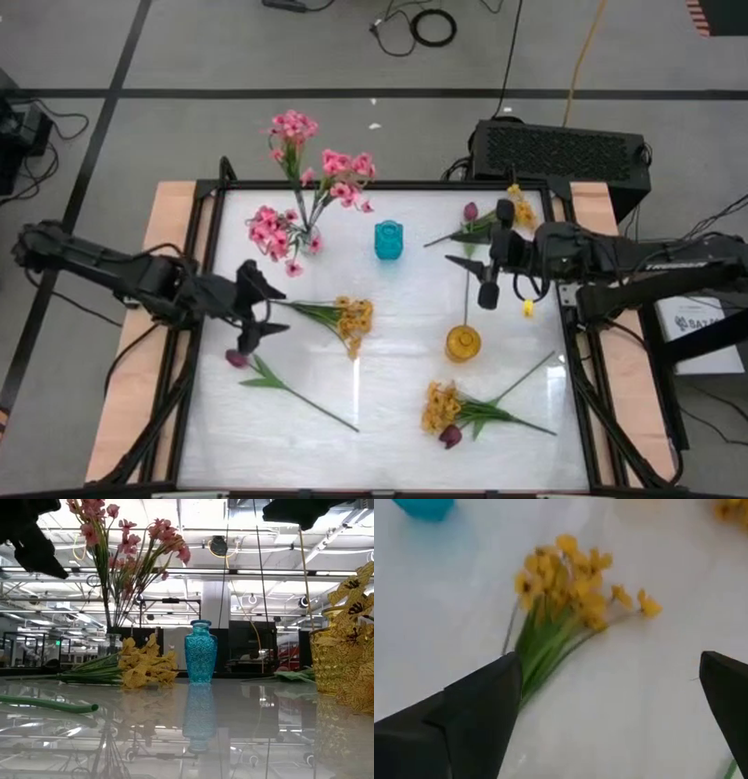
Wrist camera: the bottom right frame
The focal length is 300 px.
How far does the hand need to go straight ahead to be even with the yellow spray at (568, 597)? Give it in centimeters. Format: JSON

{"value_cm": 16.4}

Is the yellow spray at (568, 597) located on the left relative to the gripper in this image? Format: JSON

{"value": true}

